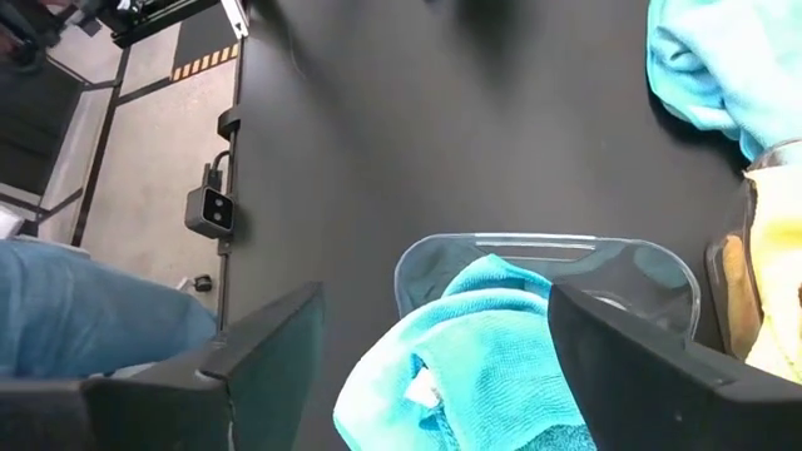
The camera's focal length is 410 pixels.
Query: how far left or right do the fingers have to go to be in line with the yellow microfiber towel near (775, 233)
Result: Right 18 cm
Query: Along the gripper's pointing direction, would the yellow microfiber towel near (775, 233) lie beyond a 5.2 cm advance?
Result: Yes
